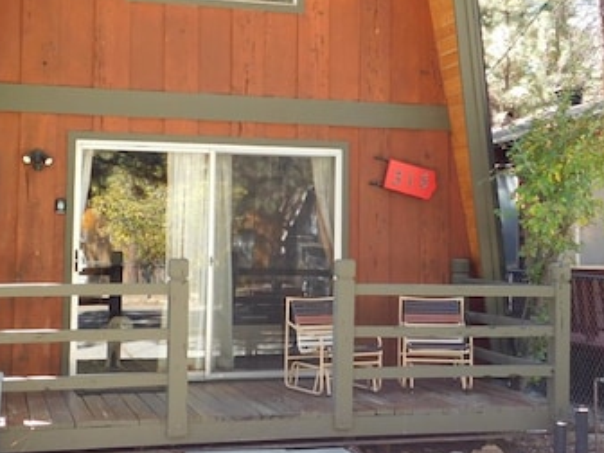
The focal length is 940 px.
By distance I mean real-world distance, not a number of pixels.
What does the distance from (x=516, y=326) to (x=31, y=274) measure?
133 inches

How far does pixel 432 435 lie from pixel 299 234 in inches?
74.4

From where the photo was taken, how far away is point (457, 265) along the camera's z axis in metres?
7.55

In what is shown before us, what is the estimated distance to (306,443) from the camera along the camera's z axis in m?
5.91

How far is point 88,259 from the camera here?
267 inches

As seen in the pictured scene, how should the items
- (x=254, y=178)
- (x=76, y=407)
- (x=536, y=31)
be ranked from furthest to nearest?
1. (x=536, y=31)
2. (x=254, y=178)
3. (x=76, y=407)

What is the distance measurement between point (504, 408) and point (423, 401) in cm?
52

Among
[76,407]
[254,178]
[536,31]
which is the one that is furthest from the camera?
[536,31]

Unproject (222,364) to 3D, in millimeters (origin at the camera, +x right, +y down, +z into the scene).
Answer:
(-590, 1009, 7051)

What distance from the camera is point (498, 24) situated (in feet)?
58.0

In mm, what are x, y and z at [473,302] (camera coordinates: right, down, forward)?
(1398, 618, 7754)

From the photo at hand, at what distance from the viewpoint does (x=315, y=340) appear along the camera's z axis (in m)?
6.66

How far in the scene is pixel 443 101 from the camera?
25.0ft

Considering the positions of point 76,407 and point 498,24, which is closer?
point 76,407

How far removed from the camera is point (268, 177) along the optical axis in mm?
7175

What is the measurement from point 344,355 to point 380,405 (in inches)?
21.7

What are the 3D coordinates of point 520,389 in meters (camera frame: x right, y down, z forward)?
(1.64, 1.22, 7.22)

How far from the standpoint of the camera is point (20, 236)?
21.8 feet

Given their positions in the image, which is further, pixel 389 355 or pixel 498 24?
pixel 498 24

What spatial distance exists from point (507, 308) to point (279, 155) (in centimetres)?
225

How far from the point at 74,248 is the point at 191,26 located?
1863mm

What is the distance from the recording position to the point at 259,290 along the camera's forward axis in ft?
23.3
